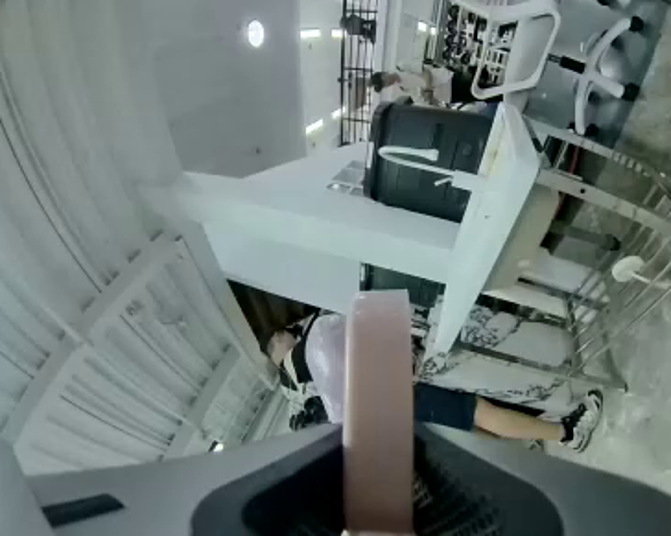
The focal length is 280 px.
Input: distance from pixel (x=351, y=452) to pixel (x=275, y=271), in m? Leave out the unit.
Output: 2.49
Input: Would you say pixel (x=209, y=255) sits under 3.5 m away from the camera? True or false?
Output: true
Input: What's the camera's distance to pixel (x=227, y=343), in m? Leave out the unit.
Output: 3.45
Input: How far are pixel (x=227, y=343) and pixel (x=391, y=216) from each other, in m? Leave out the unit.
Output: 2.92
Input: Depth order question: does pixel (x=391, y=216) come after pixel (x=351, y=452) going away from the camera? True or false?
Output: true
